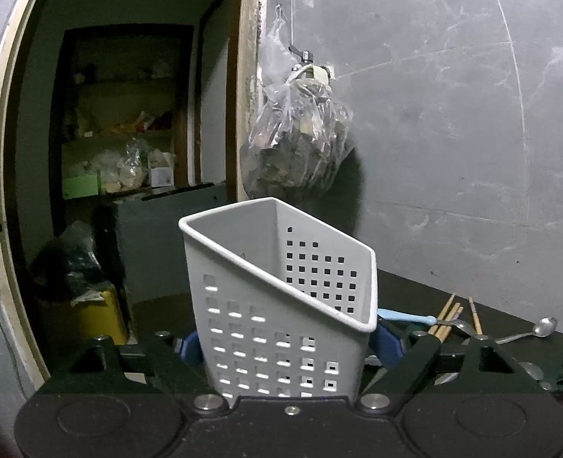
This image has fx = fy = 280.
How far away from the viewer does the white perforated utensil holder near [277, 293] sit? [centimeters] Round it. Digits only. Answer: 11
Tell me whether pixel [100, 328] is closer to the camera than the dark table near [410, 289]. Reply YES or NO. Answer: NO
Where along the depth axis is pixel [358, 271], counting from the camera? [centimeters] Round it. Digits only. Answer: 19
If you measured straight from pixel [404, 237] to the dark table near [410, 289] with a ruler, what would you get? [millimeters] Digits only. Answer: 108
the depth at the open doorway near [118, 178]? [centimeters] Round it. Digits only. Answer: 166
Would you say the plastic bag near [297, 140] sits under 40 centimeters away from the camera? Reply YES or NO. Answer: NO
